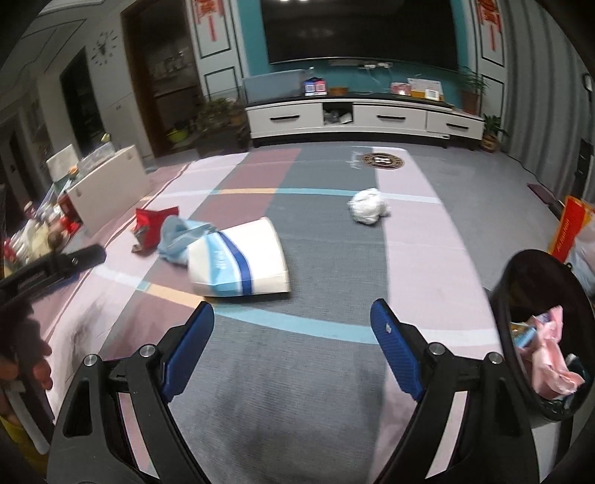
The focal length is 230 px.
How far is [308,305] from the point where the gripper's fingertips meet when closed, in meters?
0.07

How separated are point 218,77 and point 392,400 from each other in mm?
2335

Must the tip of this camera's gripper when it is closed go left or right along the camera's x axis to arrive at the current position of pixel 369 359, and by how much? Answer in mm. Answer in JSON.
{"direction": "right", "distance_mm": 54}

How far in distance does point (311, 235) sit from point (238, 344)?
0.14 m

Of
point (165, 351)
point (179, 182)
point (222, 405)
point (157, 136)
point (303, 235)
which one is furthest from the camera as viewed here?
point (157, 136)

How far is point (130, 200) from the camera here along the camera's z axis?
1.300 feet

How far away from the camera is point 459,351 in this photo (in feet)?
0.43

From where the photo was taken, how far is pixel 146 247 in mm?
262

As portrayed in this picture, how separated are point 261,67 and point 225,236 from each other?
201.5cm

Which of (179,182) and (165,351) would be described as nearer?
(165,351)

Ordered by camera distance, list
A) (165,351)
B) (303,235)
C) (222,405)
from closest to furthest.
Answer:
(165,351), (222,405), (303,235)

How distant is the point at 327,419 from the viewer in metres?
0.12

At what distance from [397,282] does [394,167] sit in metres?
0.25

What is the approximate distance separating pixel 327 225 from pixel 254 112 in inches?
66.23

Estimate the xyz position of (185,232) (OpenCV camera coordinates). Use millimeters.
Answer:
(-121, -11, 233)

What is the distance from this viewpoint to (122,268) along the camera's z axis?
25.5cm

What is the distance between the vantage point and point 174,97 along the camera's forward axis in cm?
250.3

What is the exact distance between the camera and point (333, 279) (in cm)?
20.9

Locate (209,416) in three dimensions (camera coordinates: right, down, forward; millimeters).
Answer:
(-62, 128, 124)

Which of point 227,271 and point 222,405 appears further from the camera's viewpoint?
point 227,271

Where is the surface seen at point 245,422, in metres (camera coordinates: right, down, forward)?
(-0.034, 0.126, 0.121)

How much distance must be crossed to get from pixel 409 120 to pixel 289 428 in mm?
1909

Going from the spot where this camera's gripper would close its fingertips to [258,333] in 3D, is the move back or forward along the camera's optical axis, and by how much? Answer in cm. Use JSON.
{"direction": "forward", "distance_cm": 4.7}

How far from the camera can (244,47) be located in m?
1.41

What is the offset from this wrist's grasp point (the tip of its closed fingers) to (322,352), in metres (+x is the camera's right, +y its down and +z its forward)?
(0.020, 0.046, 0.029)

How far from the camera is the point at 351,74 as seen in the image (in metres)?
1.49

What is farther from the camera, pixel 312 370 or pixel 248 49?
pixel 248 49
